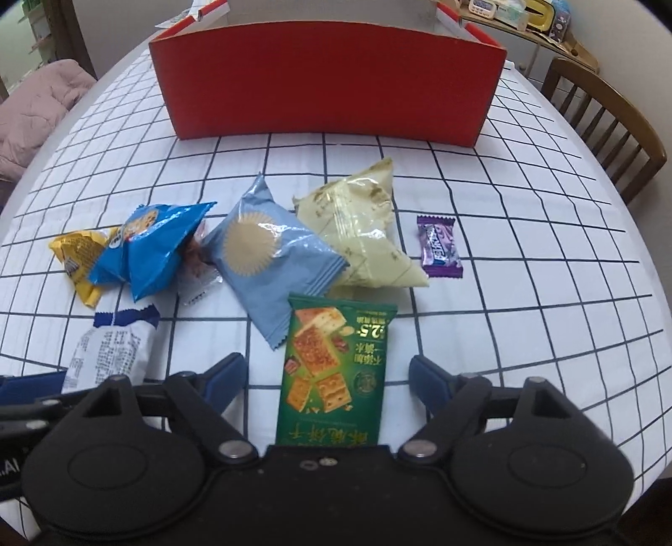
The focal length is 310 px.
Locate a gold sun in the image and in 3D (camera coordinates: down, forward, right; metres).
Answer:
(269, 256), at (-0.015, 0.161, -0.032)

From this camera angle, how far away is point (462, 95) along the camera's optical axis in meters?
0.201

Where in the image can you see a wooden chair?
(619, 102)

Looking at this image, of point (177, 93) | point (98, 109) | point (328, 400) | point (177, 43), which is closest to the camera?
point (328, 400)

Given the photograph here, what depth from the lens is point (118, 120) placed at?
0.281 metres

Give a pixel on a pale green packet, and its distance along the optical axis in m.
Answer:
[360, 227], 0.158 m

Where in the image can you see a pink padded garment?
[33,117]

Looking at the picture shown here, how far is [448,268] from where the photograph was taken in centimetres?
18.6

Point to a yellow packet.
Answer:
(77, 251)

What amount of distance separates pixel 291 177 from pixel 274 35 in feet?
0.365

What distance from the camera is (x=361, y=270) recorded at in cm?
15.4

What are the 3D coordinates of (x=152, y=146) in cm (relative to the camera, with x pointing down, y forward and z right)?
(-13.7, 24.9, -17.4)

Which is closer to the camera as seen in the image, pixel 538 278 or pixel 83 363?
pixel 83 363

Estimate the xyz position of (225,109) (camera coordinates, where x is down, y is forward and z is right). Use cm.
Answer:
(-14.9, 22.4, -8.9)

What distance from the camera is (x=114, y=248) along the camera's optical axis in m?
0.159

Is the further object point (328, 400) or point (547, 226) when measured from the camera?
point (547, 226)

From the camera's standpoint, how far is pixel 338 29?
158 millimetres

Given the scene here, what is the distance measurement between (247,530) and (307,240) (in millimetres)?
138

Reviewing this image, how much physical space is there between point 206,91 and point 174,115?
42 millimetres

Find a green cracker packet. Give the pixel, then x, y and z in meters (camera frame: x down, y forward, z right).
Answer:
(331, 370), at (0.035, 0.125, 0.001)

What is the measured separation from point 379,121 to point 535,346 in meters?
0.212

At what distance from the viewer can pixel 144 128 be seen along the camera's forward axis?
0.267 m

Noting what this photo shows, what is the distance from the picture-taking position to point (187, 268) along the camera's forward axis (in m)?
0.174
